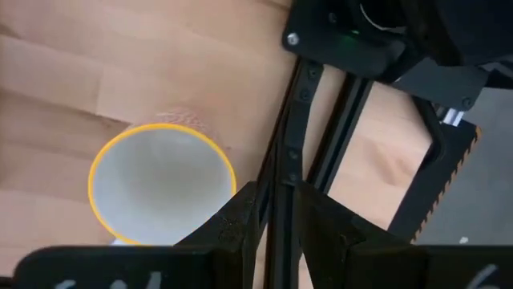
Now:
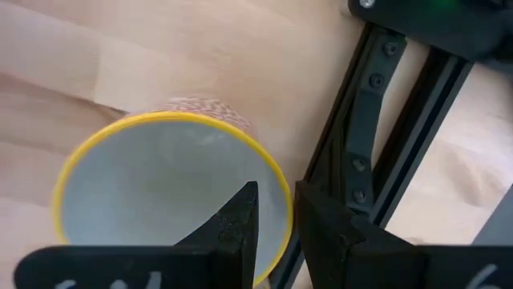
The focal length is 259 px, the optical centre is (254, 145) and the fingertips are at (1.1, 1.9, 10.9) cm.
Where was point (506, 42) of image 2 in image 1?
[391, 66]
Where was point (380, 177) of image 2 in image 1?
[317, 164]
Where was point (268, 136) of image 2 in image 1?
[231, 137]
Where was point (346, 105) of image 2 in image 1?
[286, 112]
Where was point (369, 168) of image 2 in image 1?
[300, 156]
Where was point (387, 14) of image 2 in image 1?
[309, 49]
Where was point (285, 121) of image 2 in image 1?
[244, 124]
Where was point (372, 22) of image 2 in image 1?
[299, 54]
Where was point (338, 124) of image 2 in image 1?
[281, 125]
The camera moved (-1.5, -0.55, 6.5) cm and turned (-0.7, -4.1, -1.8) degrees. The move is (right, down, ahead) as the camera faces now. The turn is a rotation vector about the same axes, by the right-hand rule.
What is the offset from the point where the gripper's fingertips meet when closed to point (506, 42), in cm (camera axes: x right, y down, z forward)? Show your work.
Match in image 1: (391, 66)
Lens distortion: small
Corrected for the turn = (391, 66) rotated by (0.7, 4.1, 1.8) degrees = (419, 64)
Disparity in x = 419 - 506 = -87 px
Pixels from centre = 419 - 254 = 165 px
Depth = (focal length × move right - pixels from centre × move ahead) / disparity = (259 × (-1.5) - 165 × 6.5) / (-87) = (-388.5 - 1072.5) / (-87) = -1461 / (-87) = 16.8 cm
Right of the camera ≈ 16.6 cm
Down from the camera ≈ -6.8 cm
From the fingertips = (right, down, depth) - fingertips = (16.6, -6.8, 16.8) - (1.1, 1.9, 10.9) = (15.5, -8.7, 5.9) cm
Would closing now pinch that exact spot? no
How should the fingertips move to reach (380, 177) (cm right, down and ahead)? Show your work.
Match in image 1: (317, 164)
Lens distortion: small
Corrected for the turn = (317, 164) rotated by (0.7, 4.1, 1.8) degrees = (336, 163)
Disparity in x = 336 - 380 = -44 px
Pixels from centre = 336 - 254 = 82 px
Depth = (focal length × move right - pixels from centre × move ahead) / disparity = (259 × (-1.5) - 82 × 6.5) / (-44) = (-388.5 - 533) / (-44) = -921.5 / (-44) = 20.9 cm
Right of the camera = (x - centre x) × depth / focal length = (380 - 254) × 20.9 / 259 = 10.2 cm
Down from the camera = (y - centre y) × depth / focal length = (177 - 145) × 20.9 / 259 = 2.6 cm
From the fingertips = (right, down, depth) - fingertips = (10.2, 2.6, 20.9) - (1.1, 1.9, 10.9) = (9.1, 0.7, 10.0) cm
Would closing now pinch that exact spot? no
